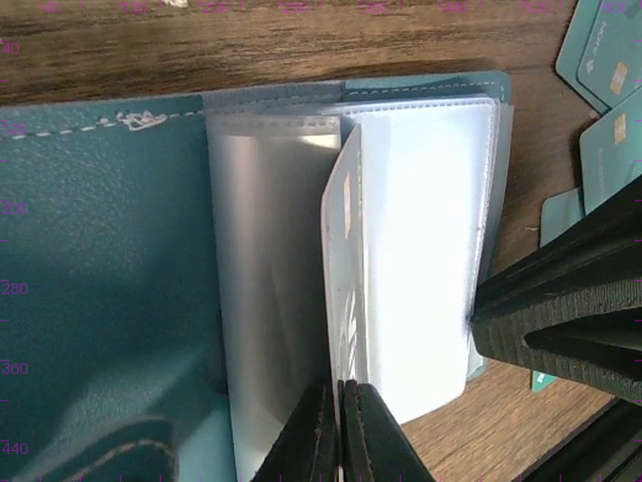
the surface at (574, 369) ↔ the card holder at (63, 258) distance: 5 in
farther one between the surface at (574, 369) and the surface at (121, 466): the surface at (574, 369)
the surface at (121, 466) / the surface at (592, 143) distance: 7 in
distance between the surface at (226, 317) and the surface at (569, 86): 6 in
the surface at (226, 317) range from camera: 4 in
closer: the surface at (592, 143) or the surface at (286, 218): the surface at (286, 218)
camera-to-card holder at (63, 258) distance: 4 in
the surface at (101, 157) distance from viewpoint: 4 in
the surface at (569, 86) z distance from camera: 7 in
